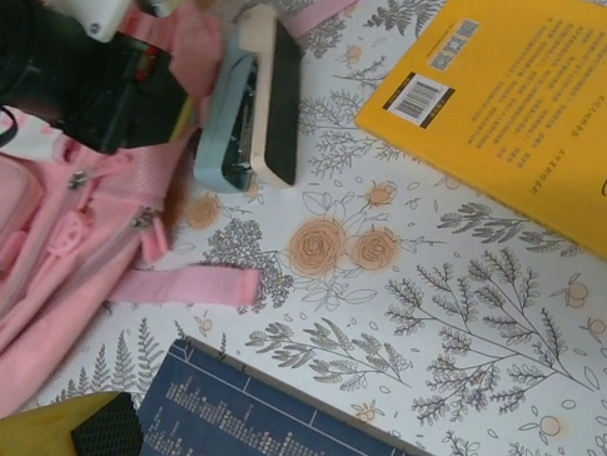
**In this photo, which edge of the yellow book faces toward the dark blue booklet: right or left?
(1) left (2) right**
1

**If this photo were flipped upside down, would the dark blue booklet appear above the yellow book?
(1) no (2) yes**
2

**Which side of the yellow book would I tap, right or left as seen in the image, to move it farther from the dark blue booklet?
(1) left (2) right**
1

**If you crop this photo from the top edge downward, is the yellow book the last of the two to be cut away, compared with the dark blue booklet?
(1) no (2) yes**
1

